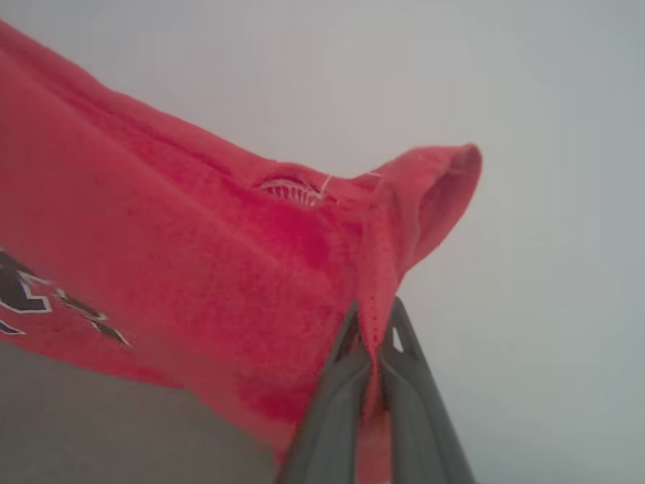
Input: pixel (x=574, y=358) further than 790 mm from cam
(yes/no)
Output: No
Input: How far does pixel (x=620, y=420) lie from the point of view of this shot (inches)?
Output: 12.3 in
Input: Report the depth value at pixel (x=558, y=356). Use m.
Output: 0.327 m
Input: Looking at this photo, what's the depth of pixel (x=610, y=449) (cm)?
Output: 31.7 cm
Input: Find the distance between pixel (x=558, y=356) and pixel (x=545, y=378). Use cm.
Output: 2.5 cm
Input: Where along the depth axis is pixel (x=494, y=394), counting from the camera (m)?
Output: 0.342 m
